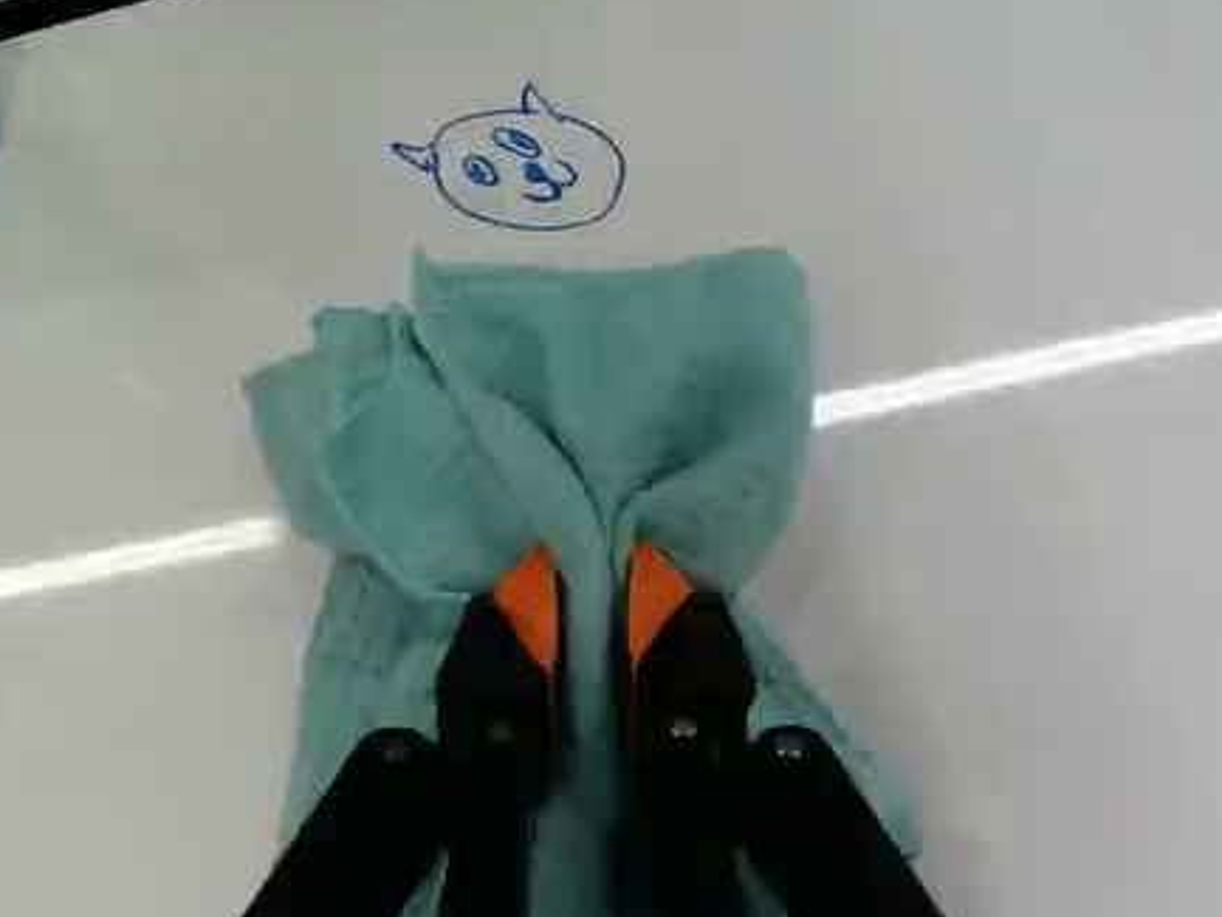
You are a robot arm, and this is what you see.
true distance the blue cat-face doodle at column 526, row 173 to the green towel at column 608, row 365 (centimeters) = 14.7
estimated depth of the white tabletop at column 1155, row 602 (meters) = 0.197
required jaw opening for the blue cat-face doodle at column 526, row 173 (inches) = 2.9
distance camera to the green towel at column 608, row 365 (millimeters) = 177
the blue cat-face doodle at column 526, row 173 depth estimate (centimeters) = 28.4
